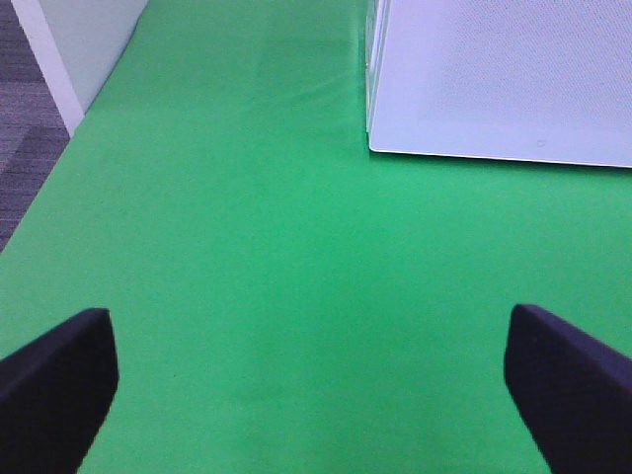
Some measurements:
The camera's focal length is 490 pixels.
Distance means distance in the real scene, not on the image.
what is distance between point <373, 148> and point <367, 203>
0.073 m.
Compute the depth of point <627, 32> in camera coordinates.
0.433 m.
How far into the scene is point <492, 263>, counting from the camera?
0.467 m.
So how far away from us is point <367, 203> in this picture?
0.516 m.
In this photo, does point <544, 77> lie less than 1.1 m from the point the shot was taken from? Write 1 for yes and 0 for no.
1
